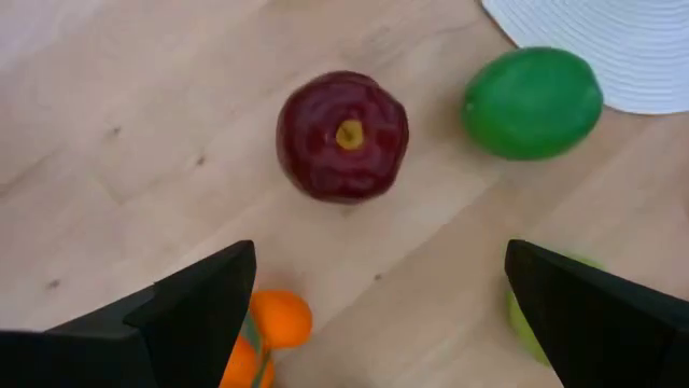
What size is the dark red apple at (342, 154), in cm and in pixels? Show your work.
Real span ≈ 5.9 cm
Opposite edges: (342, 71), (342, 202)
Apparent span = 202 - 71 = 131 px
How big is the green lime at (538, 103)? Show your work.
Real span ≈ 8.1 cm
Opposite edges: (464, 103), (603, 103)
Apparent span = 603 - 464 = 139 px
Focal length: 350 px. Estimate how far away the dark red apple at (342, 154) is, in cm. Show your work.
Distance from the camera = focal length × real span / apparent span = 350 × 5.9 / 131 = 15.8 cm
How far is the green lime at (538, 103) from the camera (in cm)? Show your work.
Distance from the camera = focal length × real span / apparent span = 350 × 8.1 / 139 = 20.4 cm
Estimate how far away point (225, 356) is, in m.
0.088
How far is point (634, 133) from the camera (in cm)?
27.1
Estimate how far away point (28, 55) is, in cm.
19.4
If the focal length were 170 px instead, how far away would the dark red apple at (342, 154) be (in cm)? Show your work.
Distance from the camera = focal length × real span / apparent span = 170 × 5.9 / 131 = 7.7 cm
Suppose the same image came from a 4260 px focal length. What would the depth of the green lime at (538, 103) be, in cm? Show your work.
Distance from the camera = focal length × real span / apparent span = 4260 × 8.1 / 139 = 248.2 cm
